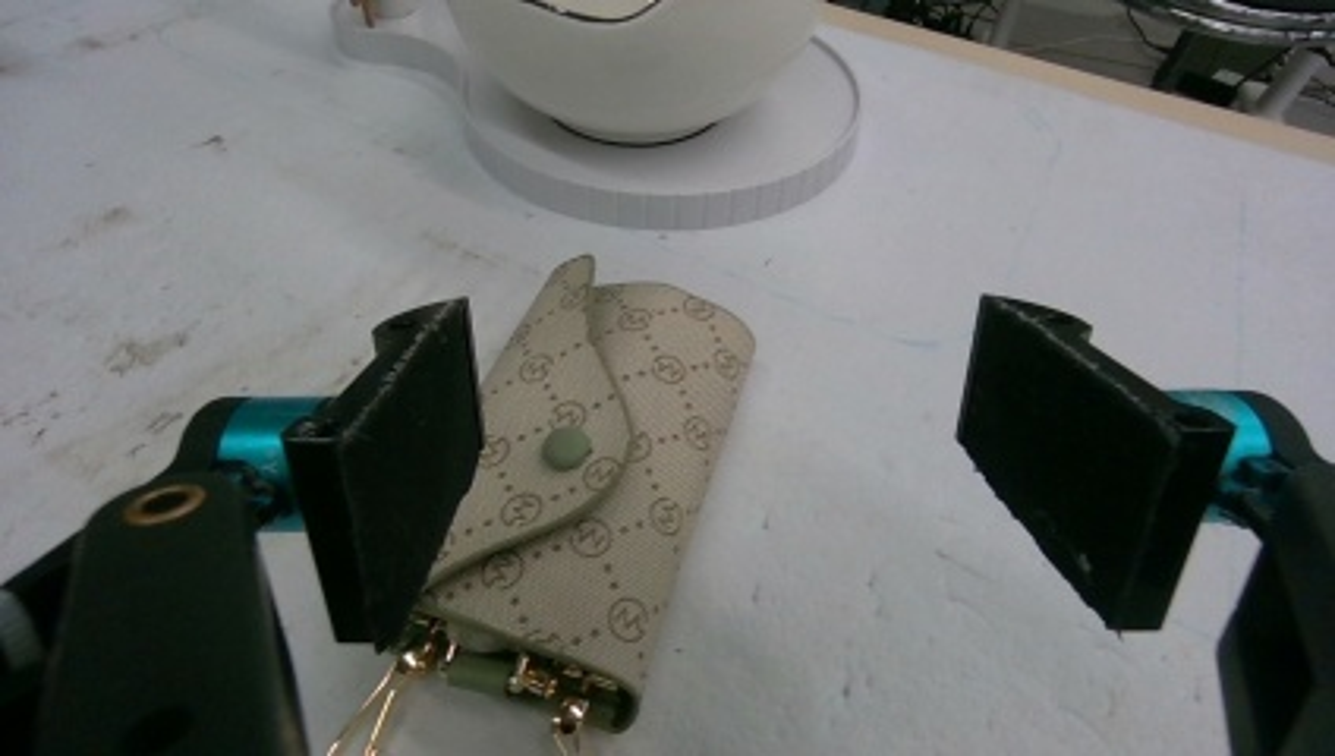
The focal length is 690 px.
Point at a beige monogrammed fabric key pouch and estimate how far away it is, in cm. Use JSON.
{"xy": [618, 370], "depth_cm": 17.0}
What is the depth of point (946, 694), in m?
0.15
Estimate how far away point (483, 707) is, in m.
0.14
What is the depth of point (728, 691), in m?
0.15
